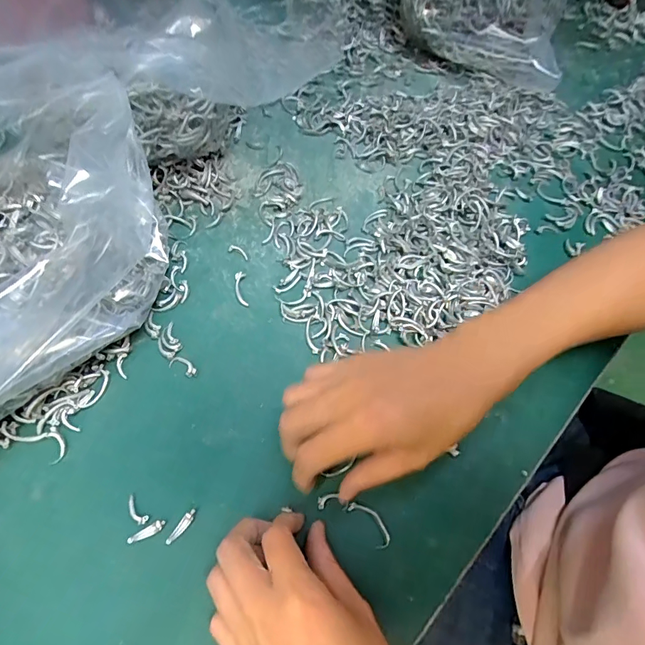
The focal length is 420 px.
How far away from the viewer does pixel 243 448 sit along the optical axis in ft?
0.942

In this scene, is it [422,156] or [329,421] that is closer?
[329,421]

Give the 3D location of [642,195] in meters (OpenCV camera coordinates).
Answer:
(0.329, -0.131, 0.429)

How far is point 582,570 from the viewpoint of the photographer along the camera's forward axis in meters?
0.271

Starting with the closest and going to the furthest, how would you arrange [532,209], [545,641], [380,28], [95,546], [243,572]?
[243,572]
[95,546]
[545,641]
[532,209]
[380,28]

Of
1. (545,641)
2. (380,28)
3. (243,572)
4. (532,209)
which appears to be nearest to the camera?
(243,572)

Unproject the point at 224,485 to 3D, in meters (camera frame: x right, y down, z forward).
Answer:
(-0.065, 0.107, 0.276)

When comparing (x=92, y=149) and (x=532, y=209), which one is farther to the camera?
(x=532, y=209)

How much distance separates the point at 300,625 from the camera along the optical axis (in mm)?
191

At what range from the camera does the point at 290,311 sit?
33.6cm

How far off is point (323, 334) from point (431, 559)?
16.9 cm

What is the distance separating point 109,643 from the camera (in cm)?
23.2

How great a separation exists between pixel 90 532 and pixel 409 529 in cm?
19.8

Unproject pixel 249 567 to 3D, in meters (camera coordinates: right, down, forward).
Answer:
(-0.038, 0.127, 0.217)

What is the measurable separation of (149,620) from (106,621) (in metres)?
0.024

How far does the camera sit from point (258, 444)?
28.9cm

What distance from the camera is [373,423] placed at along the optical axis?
0.709 feet

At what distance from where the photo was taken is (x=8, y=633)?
0.757 feet

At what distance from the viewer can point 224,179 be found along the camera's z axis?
1.320ft

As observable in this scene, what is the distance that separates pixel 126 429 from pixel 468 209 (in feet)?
1.122

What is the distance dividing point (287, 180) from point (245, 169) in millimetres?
44

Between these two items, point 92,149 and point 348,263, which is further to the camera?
point 348,263

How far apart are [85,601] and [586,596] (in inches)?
11.47
